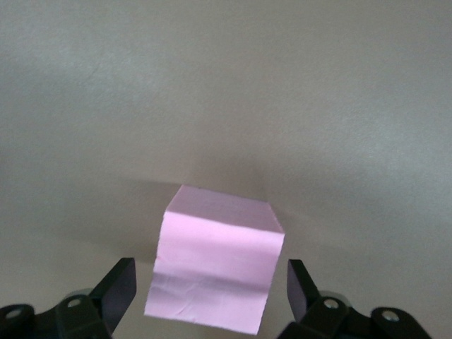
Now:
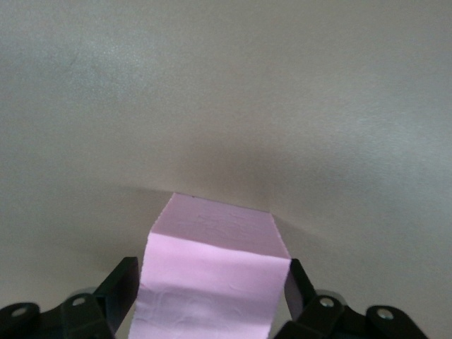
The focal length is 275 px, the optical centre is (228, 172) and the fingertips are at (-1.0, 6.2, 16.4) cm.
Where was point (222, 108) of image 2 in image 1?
[225, 109]
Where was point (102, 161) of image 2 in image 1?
[118, 157]
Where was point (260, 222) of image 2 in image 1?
[259, 209]
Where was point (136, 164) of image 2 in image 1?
[149, 159]
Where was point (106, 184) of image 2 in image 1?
[122, 178]
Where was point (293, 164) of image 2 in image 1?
[287, 157]
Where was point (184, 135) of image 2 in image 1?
[191, 133]
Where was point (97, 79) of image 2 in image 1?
[116, 85]
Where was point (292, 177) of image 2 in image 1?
[286, 170]
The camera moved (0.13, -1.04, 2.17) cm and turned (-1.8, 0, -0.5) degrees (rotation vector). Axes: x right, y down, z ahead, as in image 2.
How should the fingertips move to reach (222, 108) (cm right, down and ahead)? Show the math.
Same point in image 1: (225, 109)
Lens distortion: small
With the camera's turn undone = (225, 109) rotated by (1.8, 0, 0.5) degrees = (226, 100)
Disparity in y = 100 - 108 = -8 px, too small to triangulate
Depth ≈ 16.0 cm
Right of the camera = (x - centre x) · depth / focal length = (222 - 228) · 16.0 / 275 = -0.3 cm
Down from the camera = (y - centre y) · depth / focal length = (108 - 172) · 16.0 / 275 = -3.7 cm
Offset = (right, down, depth) - fingertips = (-0.3, -3.7, 16.0) - (-1.0, 6.2, 16.4) = (0.7, -9.9, -0.4) cm
If I closed now, would that point be between the fingertips? no
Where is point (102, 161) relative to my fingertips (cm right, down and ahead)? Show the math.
Same point in image 1: (118, 157)
Lens distortion: small
With the camera's turn undone = (118, 157) rotated by (1.8, 0, 0.5) degrees = (118, 147)
Disparity in x = 118 - 102 = 16 px
Pixels from centre = 118 - 228 = -110 px
Depth = (focal length · move right - pixels from centre · move ahead) / disparity = (275 · 0.13 - (-110) · 2.17) / 16 = (35.75 - (-238.7)) / 16 = 274.45 / 16 = 17.2 cm
Right of the camera = (x - centre x) · depth / focal length = (102 - 228) · 17.2 / 275 = -7.9 cm
Down from the camera = (y - centre y) · depth / focal length = (161 - 172) · 17.2 / 275 = -0.7 cm
Offset = (right, down, depth) - fingertips = (-7.9, -0.7, 17.2) - (-1.0, 6.2, 16.4) = (-6.9, -6.9, 0.8) cm
If I closed now, would that point be between the fingertips? no
